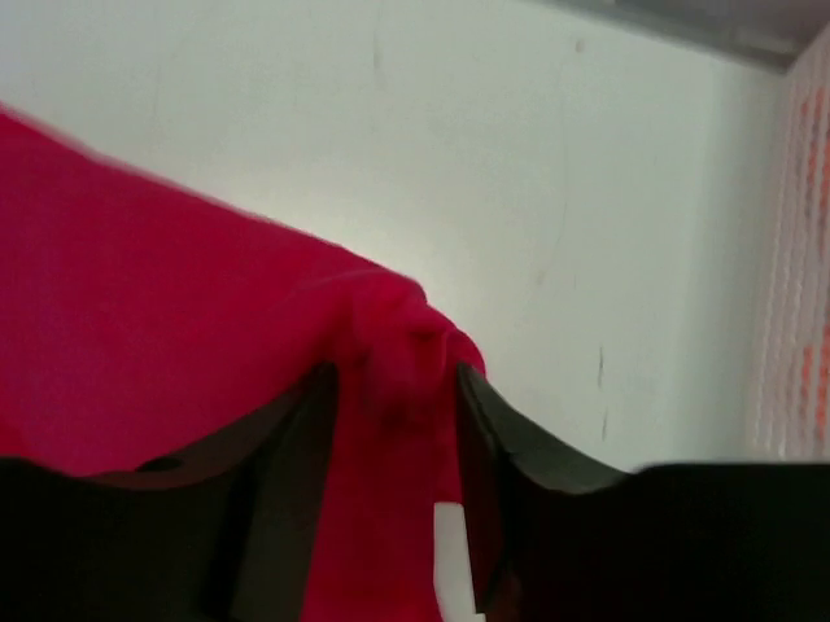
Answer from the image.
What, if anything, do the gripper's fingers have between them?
A fold of bright red or pink fabric is bunched up between the fingers.

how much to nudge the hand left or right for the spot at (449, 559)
2.6 cm to the right.

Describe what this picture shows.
In a blurry close-up, two dark gripper fingers are at a piece of reddish-pink cloth on a pale surface, with a white and orange perforated-looking item along the right edge.

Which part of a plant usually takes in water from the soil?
The roots

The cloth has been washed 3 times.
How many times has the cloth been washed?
3 times

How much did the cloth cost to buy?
I can't tell the cloth's price from the photo.

